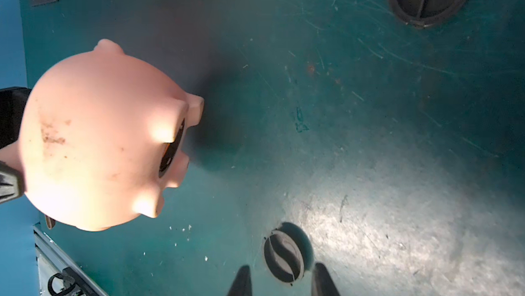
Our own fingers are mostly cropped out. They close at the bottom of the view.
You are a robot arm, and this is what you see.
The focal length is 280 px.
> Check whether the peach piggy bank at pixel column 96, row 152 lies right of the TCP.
no
